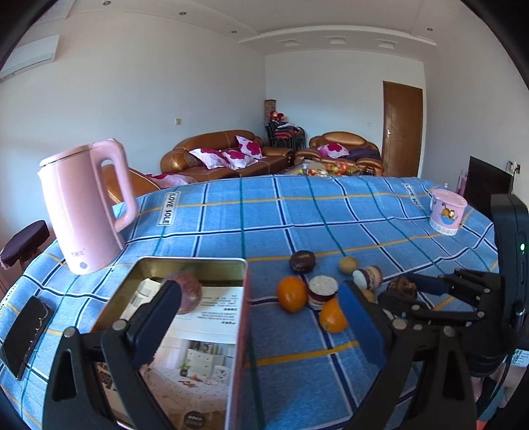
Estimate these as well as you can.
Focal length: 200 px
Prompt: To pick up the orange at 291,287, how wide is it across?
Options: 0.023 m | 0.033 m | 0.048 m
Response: 0.033 m

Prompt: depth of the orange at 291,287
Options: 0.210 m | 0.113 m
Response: 0.210 m

